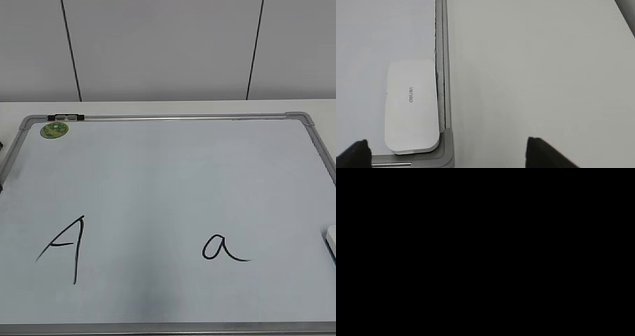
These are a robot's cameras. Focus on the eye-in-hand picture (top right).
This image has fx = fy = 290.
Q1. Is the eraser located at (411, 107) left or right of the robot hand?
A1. left

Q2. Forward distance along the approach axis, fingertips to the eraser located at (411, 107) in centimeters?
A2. ~17.9 centimetres

